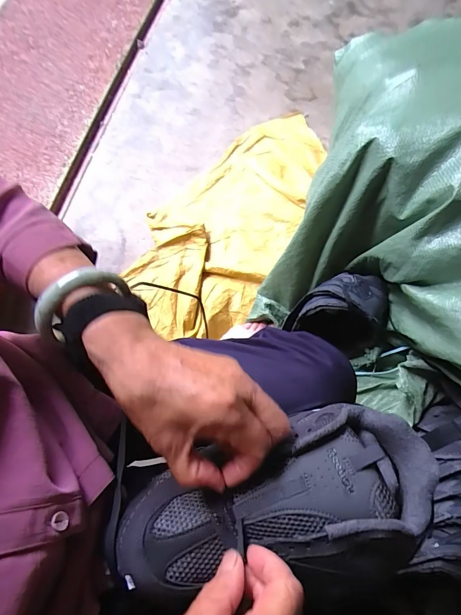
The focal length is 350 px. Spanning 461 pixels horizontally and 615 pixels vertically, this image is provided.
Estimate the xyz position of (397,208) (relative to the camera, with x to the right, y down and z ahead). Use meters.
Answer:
(0.273, -0.155, 0.584)

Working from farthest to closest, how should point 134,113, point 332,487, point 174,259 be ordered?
point 134,113, point 174,259, point 332,487

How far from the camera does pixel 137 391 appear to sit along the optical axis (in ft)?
0.75

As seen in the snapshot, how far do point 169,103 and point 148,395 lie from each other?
1.12 meters

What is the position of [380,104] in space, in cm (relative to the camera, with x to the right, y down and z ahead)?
(25.0, -32.8, 61.9)

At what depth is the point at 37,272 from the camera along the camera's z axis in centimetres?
27.2

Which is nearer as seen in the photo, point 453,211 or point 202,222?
point 453,211

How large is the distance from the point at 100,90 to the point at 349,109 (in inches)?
33.76

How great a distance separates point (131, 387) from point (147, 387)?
11 millimetres

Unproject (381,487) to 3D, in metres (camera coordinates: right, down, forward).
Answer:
(0.106, 0.126, 0.226)

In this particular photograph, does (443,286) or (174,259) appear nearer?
(443,286)

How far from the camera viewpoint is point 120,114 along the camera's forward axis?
1.15 metres

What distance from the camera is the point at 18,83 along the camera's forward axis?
1.29 metres

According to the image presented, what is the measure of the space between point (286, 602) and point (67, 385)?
0.868 ft

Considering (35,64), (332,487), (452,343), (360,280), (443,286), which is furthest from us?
(35,64)

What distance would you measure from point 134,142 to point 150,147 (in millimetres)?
50

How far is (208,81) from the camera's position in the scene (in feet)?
3.91

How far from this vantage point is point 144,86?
1202mm

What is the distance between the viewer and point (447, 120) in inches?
20.83

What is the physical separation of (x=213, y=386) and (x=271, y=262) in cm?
68.7

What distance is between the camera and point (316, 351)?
351 millimetres

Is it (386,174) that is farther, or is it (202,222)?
(202,222)

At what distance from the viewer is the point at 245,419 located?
22.4 cm
